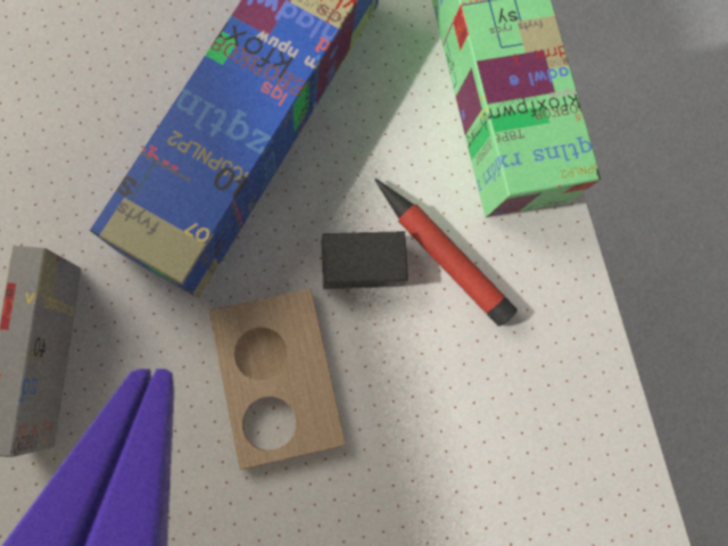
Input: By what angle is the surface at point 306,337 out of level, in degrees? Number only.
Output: 0
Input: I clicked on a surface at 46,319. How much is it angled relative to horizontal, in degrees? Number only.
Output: 90
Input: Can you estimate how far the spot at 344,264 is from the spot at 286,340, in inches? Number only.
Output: 2
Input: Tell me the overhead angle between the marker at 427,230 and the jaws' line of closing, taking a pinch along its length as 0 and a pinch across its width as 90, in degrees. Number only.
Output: 47
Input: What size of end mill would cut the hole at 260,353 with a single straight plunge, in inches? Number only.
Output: 1
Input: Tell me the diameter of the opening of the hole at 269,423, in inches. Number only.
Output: 1
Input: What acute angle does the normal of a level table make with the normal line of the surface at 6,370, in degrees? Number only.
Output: 0
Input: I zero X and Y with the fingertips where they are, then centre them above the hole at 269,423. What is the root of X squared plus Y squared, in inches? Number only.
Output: 1
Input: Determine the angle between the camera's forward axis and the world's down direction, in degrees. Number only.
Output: 12
